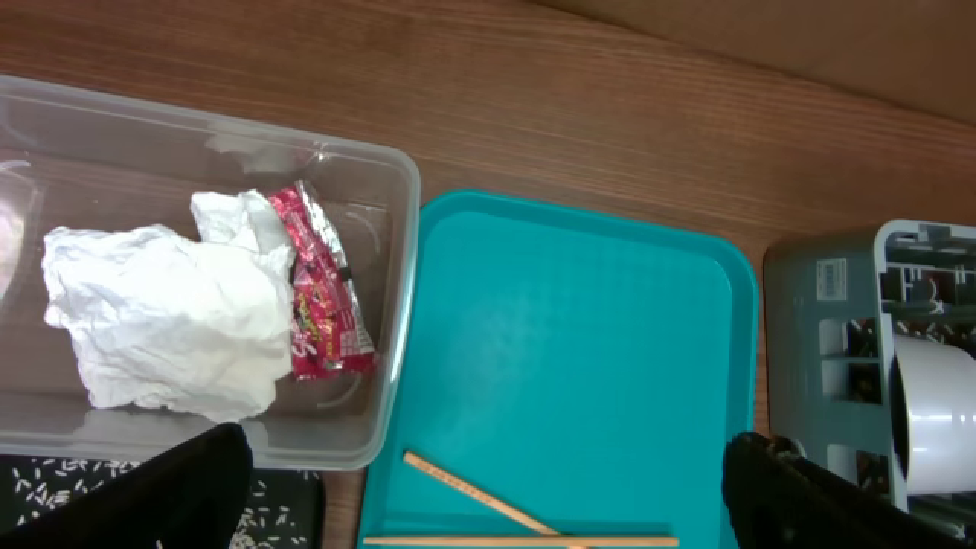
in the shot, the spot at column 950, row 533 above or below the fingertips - Below
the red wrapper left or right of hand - Left
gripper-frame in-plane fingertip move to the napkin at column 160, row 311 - 21.9 centimeters to the left; 9.4 centimeters down
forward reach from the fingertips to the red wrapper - 23.8 centimeters
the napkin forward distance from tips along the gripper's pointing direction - 21.3 centimeters
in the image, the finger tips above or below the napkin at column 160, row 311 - Below
